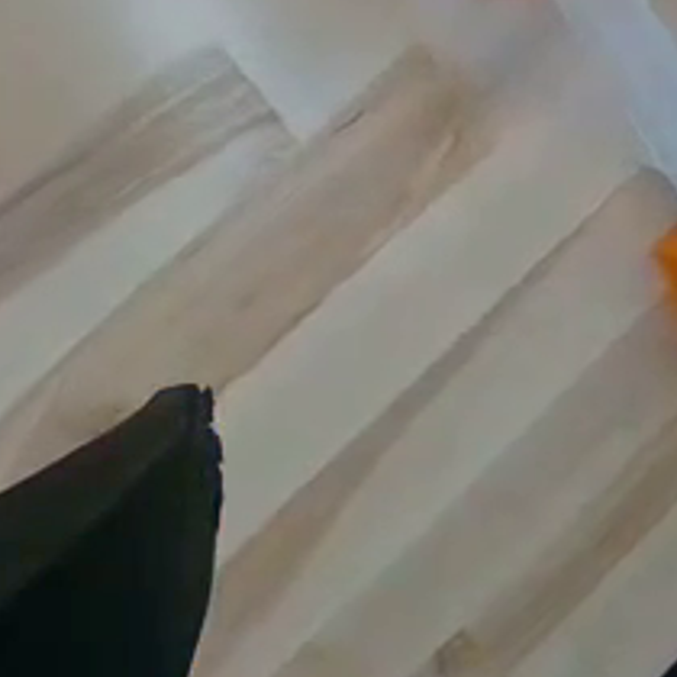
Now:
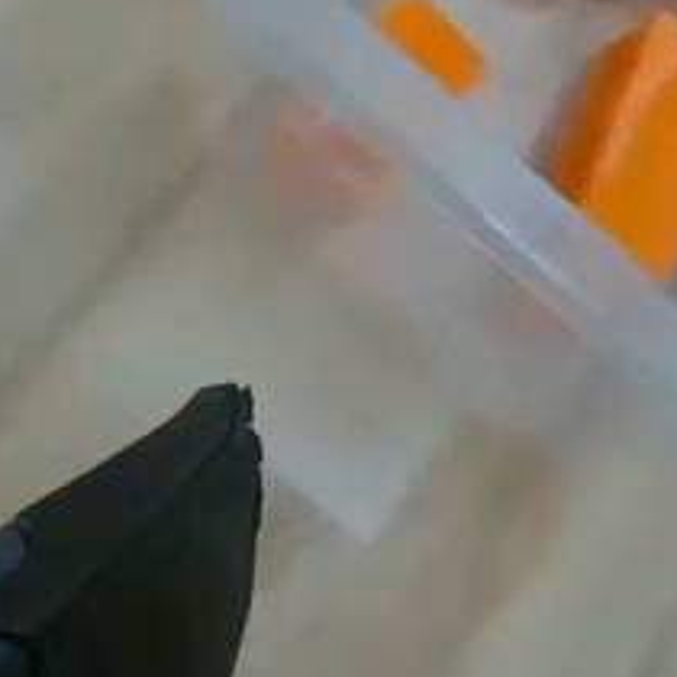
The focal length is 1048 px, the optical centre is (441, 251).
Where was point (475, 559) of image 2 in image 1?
[397, 174]
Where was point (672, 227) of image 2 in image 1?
out of view
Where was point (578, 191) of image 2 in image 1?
out of view
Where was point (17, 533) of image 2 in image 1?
on the gripper
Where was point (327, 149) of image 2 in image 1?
out of view
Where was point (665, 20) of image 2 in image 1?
out of view
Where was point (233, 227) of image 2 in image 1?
out of view
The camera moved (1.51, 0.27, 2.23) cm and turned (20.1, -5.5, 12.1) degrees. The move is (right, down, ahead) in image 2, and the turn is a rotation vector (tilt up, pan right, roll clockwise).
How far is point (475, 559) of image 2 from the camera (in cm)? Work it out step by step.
Same point in image 1: (397, 174)
Lens distortion: small
Without the rotation = (397, 174) rotated by (-20.1, 5.5, -12.1) degrees = (523, 548)
Shift in x = 523 - 475 = 48 px
Pixels from centre = 523 - 441 = 82 px
Depth = (focal length · move right - pixels from centre · move ahead) / shift = (1048 · 1.51 - 82 · 2.23) / 48 = (1582.48 - 182.86) / 48 = 1399.62 / 48 = 29.2 cm
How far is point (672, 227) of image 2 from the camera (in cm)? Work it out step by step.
Same point in image 1: out of view, so can't triangulate
Depth ≈ 29.0 cm
